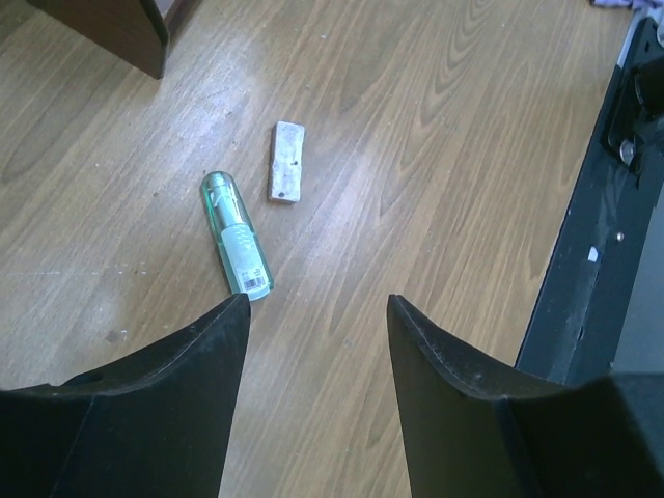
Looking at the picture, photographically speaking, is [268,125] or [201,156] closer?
[201,156]

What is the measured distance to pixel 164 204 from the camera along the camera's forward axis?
25.5cm

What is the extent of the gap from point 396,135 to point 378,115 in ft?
0.073

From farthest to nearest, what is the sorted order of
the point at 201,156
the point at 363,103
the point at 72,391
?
the point at 363,103, the point at 201,156, the point at 72,391

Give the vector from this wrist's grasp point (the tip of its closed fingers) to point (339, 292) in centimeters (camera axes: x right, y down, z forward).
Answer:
(1.0, 0.9, 15.2)

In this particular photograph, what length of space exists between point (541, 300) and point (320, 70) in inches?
11.49

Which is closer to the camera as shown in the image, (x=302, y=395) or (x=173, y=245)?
(x=173, y=245)

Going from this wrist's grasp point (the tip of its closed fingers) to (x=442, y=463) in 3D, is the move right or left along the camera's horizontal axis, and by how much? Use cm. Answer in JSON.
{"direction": "right", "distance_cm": 2.6}

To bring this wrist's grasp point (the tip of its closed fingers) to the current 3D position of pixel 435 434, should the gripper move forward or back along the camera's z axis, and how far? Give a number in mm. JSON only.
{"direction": "back", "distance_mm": 70}

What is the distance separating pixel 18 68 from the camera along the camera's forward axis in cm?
22.8

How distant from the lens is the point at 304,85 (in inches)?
11.85

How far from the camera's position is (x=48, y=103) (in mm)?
233

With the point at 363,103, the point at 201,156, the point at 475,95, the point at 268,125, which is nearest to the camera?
the point at 201,156

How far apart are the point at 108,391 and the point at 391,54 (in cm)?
34.1

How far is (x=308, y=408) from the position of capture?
0.934 ft

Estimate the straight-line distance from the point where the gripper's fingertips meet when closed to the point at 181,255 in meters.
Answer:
0.142

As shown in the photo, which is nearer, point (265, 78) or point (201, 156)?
point (201, 156)

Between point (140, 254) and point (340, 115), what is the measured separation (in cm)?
17.6

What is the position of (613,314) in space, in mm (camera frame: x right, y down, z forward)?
(299, 65, 431)

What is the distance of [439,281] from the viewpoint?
13.38 inches

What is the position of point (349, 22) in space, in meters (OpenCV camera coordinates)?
(0.012, -0.185, 0.322)

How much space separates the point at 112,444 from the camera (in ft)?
0.198

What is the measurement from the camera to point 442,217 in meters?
0.346

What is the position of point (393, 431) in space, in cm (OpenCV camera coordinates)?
(4.6, 13.7, 31.2)

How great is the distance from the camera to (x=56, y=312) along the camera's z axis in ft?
0.745

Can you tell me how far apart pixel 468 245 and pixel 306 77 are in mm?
193

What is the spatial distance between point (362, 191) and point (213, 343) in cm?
22.7
